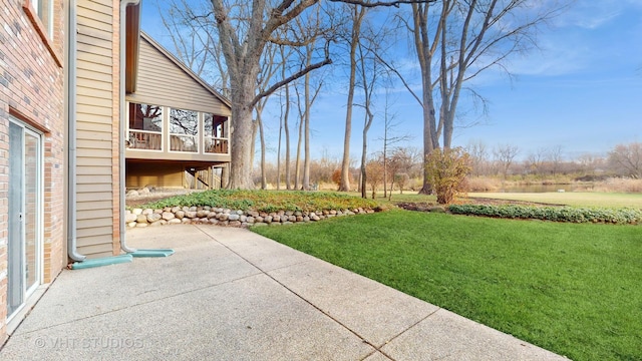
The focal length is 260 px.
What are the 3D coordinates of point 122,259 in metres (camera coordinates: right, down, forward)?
(-2.73, 1.08, 3.52)

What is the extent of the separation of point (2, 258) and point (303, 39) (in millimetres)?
9186

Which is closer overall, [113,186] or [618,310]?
[618,310]

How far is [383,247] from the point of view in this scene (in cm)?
428

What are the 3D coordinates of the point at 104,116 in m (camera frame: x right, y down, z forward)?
(-3.01, -0.89, 3.55)

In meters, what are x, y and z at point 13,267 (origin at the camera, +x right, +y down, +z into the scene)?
(-2.55, 0.72, 2.12)

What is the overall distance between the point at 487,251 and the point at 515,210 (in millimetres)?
4090

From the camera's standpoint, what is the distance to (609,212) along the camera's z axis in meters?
6.75

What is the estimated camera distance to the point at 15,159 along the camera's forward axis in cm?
217

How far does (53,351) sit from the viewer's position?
1.70 m

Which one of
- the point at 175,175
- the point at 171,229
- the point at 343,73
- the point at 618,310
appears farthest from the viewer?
the point at 343,73

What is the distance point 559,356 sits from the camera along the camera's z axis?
1.70 meters

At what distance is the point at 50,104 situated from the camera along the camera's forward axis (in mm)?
2709

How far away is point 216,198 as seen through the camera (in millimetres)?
6672

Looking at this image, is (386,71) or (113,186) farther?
(386,71)

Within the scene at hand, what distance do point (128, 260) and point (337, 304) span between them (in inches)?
120

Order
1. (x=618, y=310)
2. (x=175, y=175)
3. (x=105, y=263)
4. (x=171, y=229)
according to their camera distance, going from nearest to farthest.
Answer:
(x=618, y=310)
(x=105, y=263)
(x=171, y=229)
(x=175, y=175)

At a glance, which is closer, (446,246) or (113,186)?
(113,186)

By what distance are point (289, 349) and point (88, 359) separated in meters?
1.27

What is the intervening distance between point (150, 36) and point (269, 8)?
5.01m

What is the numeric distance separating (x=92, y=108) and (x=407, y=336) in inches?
181

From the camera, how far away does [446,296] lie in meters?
2.54

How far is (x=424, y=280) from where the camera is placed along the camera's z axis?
2.94 m
